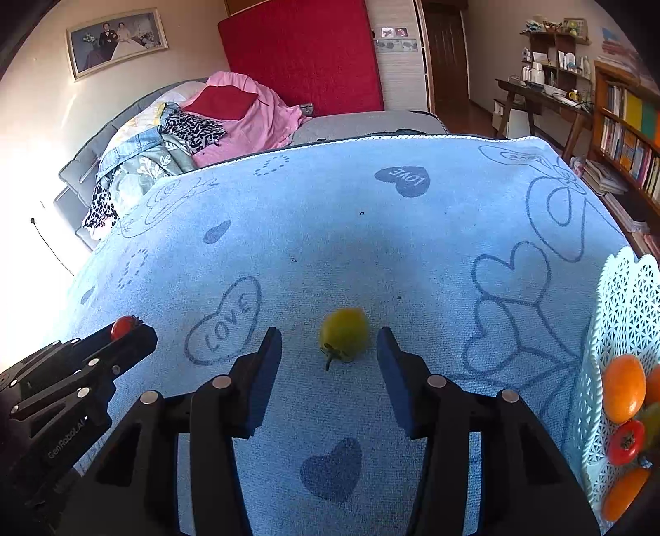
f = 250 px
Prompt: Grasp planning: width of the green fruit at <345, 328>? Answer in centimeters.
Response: ~2.7 centimeters

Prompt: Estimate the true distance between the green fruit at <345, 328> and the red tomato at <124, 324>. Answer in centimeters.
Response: ~13.6 centimeters

